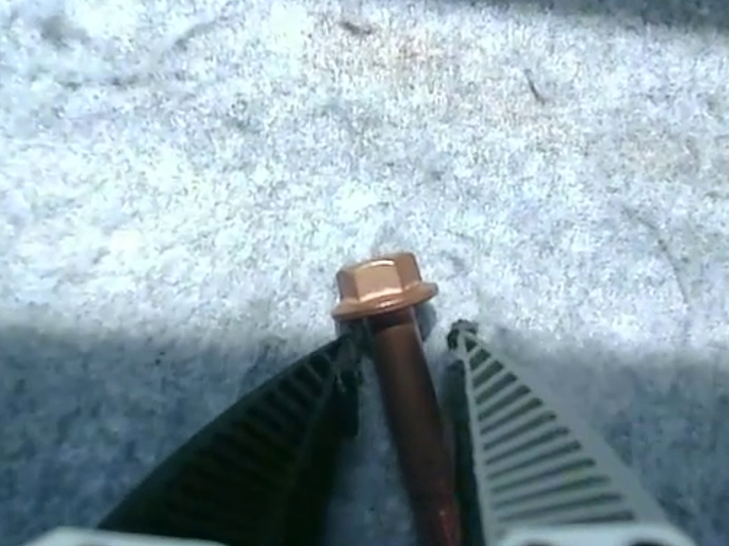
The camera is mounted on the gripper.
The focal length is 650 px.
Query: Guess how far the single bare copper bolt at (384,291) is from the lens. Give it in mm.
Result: 117 mm
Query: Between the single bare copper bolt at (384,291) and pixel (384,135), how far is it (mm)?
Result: 38 mm
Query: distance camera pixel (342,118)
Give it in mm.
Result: 135 mm
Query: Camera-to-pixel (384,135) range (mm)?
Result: 136 mm
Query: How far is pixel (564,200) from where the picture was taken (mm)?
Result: 144 mm
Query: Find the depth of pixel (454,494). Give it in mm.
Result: 118 mm
